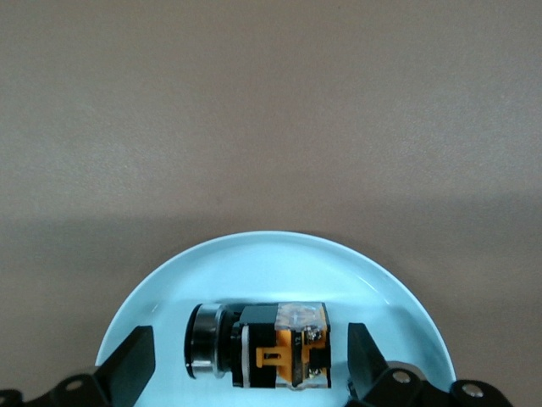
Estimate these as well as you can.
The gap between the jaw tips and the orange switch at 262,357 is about 2.1 centimetres.
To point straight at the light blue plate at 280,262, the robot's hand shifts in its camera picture up.
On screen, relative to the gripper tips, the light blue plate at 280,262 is higher.
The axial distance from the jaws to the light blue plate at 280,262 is 1.1 centimetres.
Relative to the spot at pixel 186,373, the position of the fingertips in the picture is higher.
